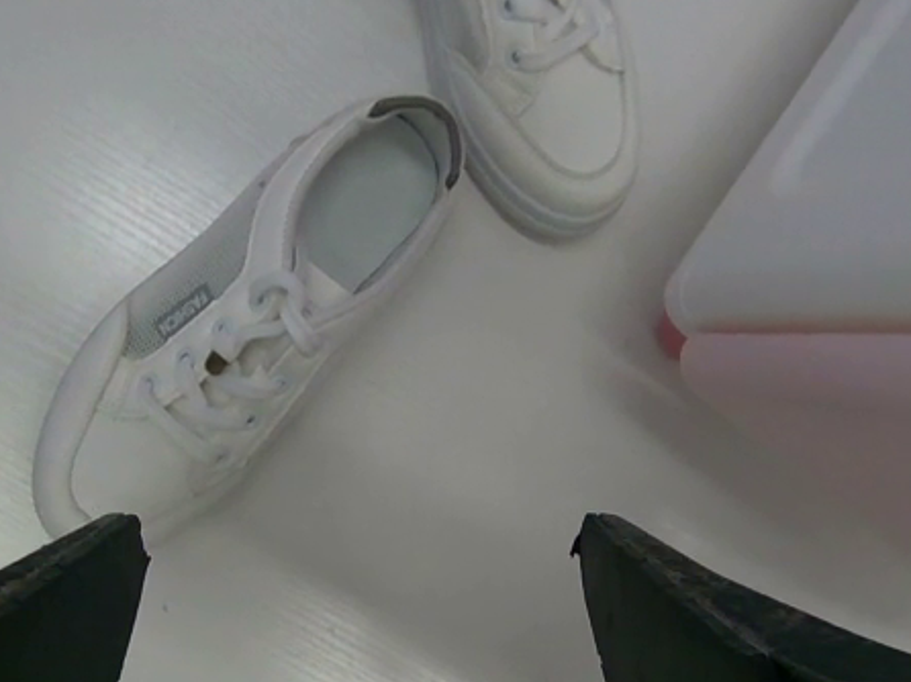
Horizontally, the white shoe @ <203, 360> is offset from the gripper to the left.
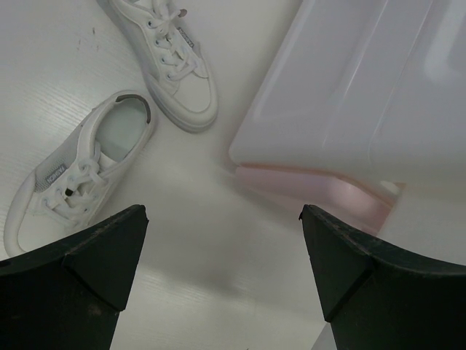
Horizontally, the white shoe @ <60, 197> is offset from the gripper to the left.
